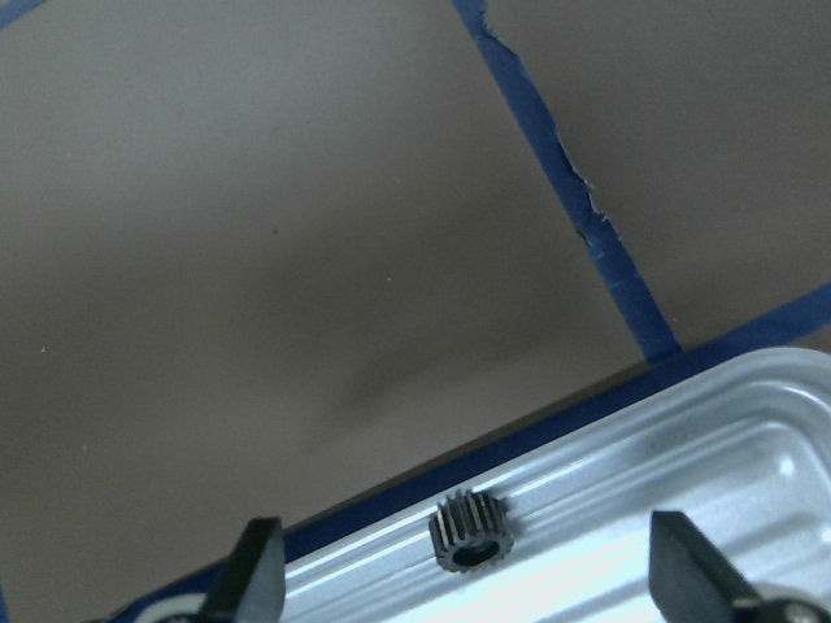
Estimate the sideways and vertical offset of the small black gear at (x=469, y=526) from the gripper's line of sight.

2 millimetres to the right, 1 millimetre up

